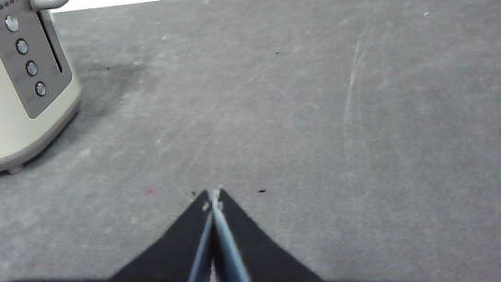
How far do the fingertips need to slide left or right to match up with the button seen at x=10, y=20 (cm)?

Left 16.8 cm.

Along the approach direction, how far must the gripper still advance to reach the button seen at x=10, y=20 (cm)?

24.7 cm.

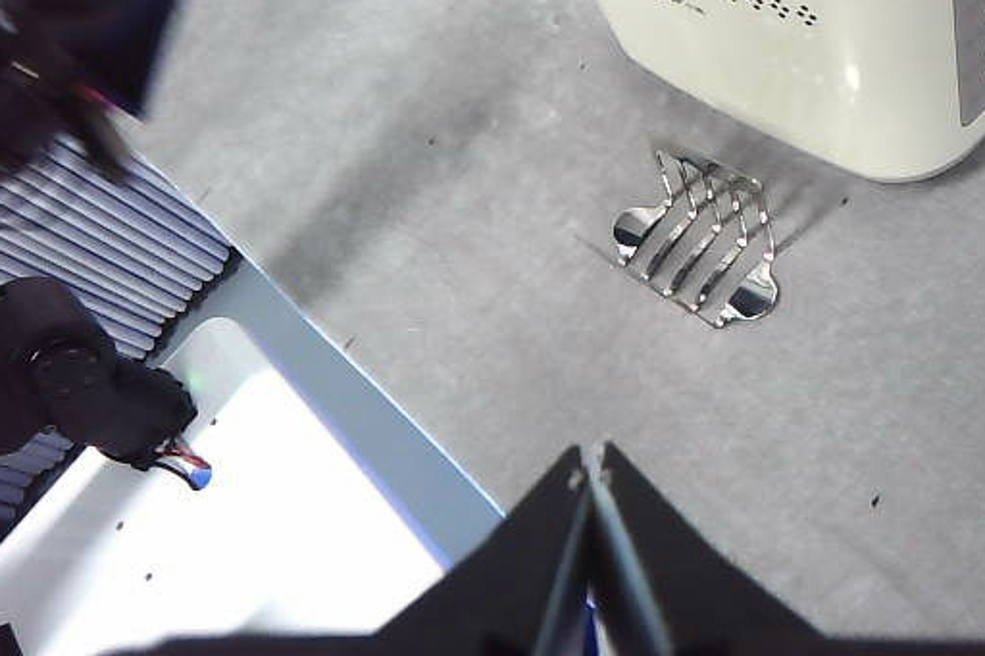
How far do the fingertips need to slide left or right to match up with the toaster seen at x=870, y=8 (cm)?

Right 10.7 cm.

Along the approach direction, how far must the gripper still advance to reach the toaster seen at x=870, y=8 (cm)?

24.9 cm.

